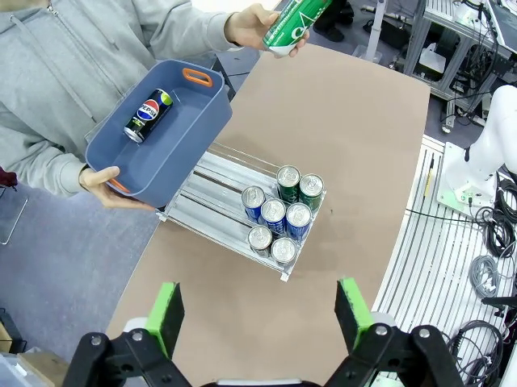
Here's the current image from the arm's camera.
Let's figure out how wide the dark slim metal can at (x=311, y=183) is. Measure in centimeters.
4.8 cm
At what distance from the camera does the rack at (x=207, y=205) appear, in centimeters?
76.3 cm
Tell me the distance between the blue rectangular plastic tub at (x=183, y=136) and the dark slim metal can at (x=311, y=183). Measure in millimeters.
280 mm
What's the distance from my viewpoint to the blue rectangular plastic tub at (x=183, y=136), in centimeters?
48.8 cm
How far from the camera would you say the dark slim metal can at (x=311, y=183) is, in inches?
23.9 in
